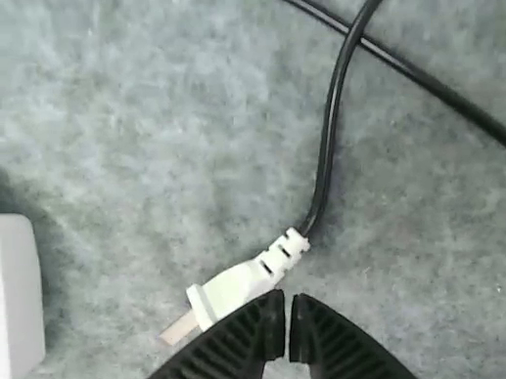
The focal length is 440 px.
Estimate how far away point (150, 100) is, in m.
0.130
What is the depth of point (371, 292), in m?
0.145
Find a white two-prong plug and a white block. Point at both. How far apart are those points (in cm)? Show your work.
White two-prong plug: at (240, 285), depth ≈ 13.9 cm
White block: at (20, 294), depth ≈ 13.8 cm
Offset in the image plane ≈ 6.8 cm
Depth offset = 13.9 − 13.8 = 0.1 cm
Straight-line distance = √(offset in the image plane² + depth offset²) = √(6.8² + 0.1²) = 6.8 cm
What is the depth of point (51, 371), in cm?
15.9
